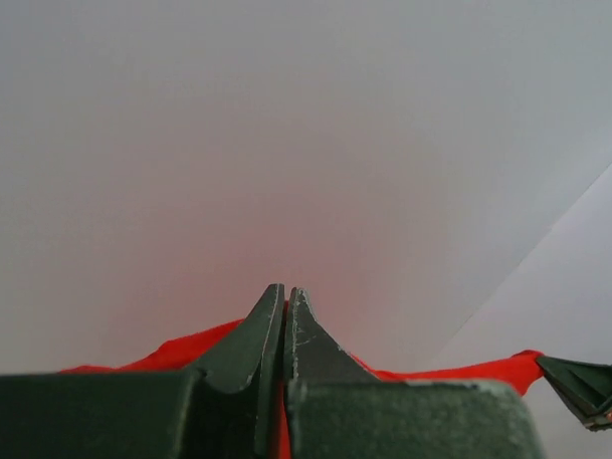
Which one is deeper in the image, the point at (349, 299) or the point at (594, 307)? point at (594, 307)
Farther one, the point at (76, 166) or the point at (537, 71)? point at (537, 71)
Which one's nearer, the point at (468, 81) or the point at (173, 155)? point at (173, 155)
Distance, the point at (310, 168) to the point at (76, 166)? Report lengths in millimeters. 214
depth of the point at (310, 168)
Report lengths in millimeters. 414
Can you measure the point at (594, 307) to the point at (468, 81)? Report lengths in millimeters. 542
